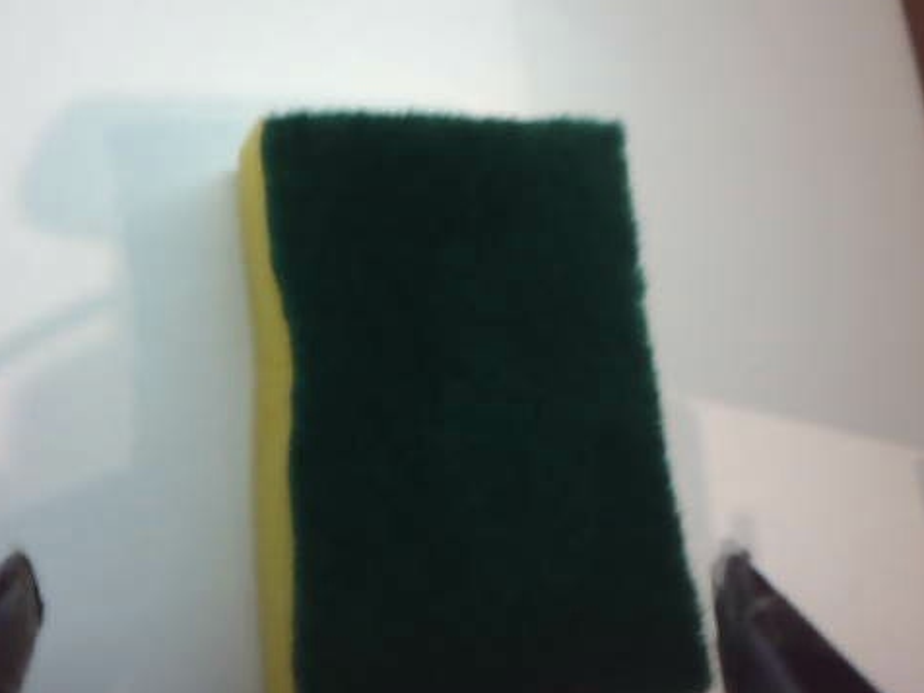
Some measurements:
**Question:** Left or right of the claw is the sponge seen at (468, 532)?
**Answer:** I'm going with right.

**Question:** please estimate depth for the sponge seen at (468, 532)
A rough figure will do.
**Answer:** I'd say 6 inches.

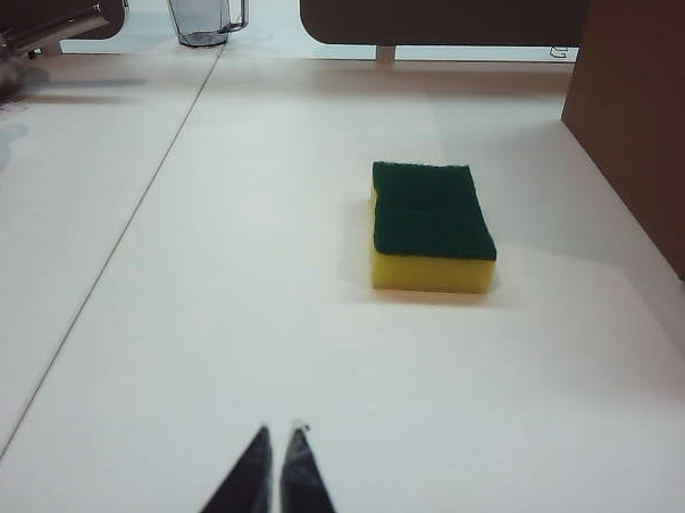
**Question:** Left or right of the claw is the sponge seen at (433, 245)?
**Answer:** I'm going with right.

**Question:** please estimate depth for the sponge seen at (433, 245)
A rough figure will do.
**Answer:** I'd say 12 inches.

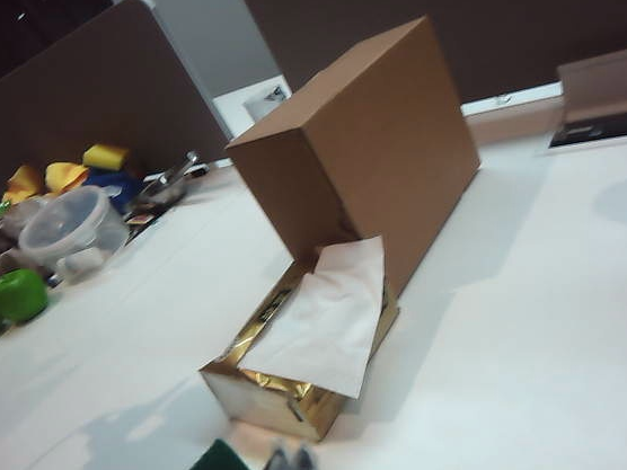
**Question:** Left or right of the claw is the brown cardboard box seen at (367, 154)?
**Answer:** I'm going with right.

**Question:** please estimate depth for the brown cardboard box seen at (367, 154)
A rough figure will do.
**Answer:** I'd say 16 inches.

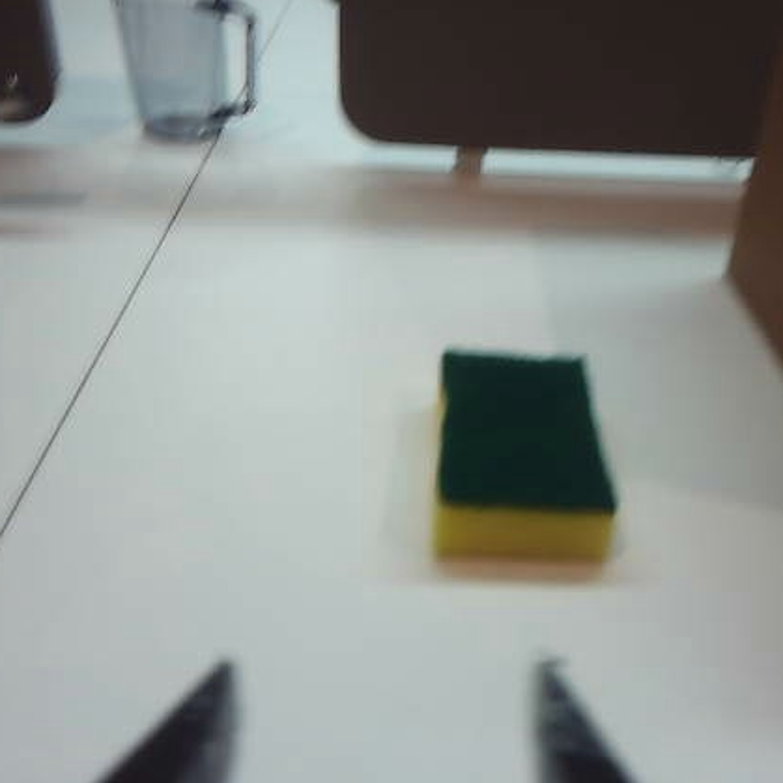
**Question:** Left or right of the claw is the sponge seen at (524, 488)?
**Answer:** I'm going with right.

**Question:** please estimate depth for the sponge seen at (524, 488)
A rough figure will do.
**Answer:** I'd say 13 inches.

